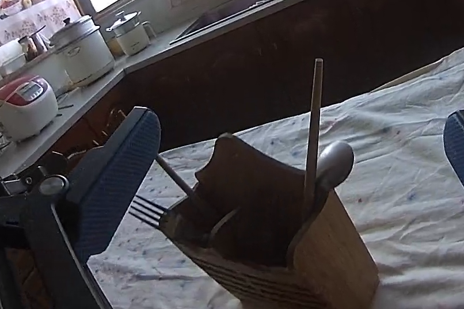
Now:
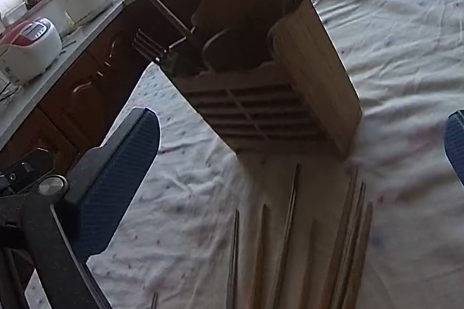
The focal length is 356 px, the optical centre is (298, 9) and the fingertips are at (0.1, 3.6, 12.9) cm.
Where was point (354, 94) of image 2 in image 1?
[372, 264]
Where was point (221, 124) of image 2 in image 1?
[226, 283]
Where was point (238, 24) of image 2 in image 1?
[249, 198]
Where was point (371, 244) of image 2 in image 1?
out of view
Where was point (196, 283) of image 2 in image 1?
out of view
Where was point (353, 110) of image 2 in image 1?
[370, 282]
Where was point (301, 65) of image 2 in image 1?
[321, 268]
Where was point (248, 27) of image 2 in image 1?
[259, 195]
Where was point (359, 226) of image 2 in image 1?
out of view
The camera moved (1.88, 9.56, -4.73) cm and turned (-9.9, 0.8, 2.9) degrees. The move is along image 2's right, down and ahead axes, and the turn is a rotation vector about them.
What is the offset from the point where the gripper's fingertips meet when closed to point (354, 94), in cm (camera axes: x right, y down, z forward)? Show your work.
Match in image 1: (372, 264)
Lens distortion: too large to triangulate
Estimated depth ≈ 32.4 cm
Right of the camera ≈ 5.2 cm
Down from the camera ≈ 8.0 cm
From the fingertips = (right, down, depth) − fingertips = (5.2, 8.0, 32.4) − (0.1, 3.6, 12.9) = (5.1, 4.4, 19.5) cm
Between the fingers? no
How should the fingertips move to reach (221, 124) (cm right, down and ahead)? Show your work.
Match in image 1: (226, 283)
Lens distortion: too large to triangulate
Estimated depth ≈ 34.0 cm
Right of the camera ≈ -7.8 cm
Down from the camera ≈ 11.6 cm
From the fingertips = (right, down, depth) − fingertips = (-7.8, 11.6, 34.0) − (0.1, 3.6, 12.9) = (-7.9, 8.0, 21.1) cm
Between the fingers? no
